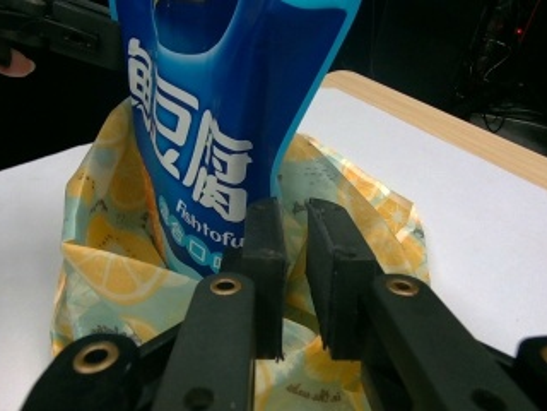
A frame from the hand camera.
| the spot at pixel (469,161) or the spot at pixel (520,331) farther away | spot at pixel (469,161) |
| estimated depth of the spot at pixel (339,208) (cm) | 10 |
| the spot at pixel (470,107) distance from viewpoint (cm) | 164 |
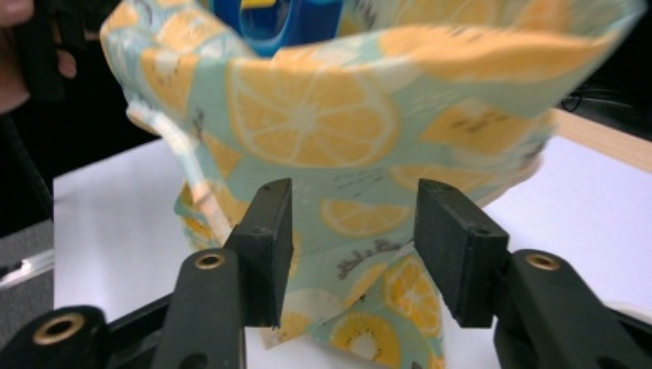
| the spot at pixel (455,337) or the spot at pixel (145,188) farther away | spot at pixel (145,188) |
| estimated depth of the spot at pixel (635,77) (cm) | 137 |
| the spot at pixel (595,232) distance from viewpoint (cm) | 27 |
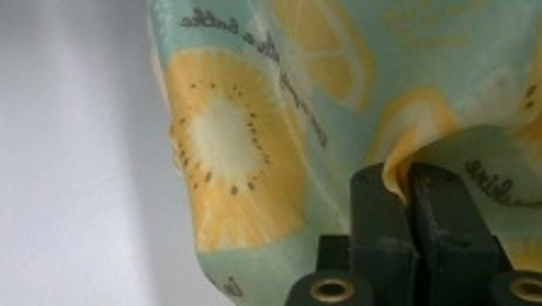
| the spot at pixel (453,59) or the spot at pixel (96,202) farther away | spot at pixel (96,202) |
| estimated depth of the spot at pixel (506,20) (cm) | 8 |
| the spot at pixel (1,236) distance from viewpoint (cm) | 16 |
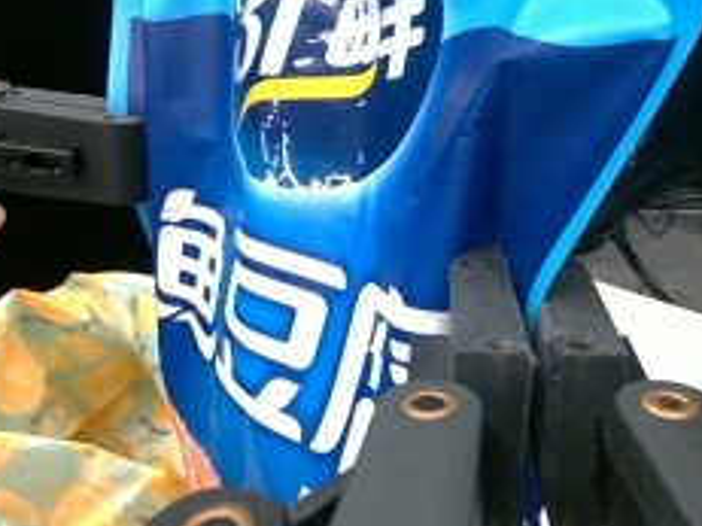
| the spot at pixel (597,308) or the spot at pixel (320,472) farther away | spot at pixel (320,472) |
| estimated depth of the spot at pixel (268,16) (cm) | 14 |
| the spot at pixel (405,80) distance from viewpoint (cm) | 11 |
